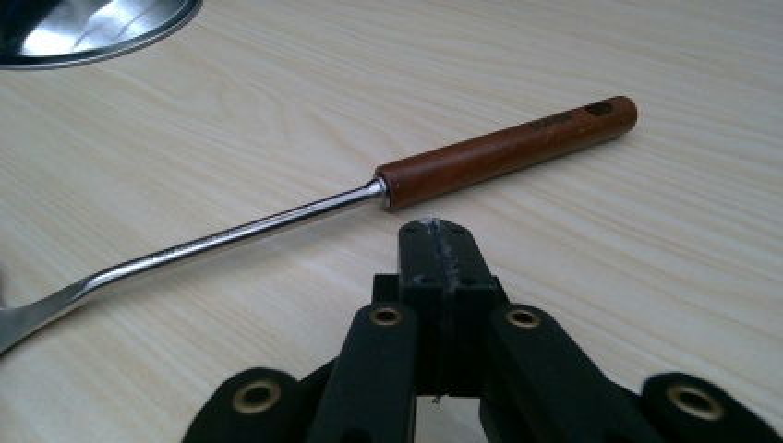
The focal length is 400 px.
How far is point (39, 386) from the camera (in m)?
0.119
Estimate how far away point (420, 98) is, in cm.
20.5
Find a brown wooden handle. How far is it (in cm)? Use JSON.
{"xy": [449, 168], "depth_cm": 15.5}
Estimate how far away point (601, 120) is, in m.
0.174
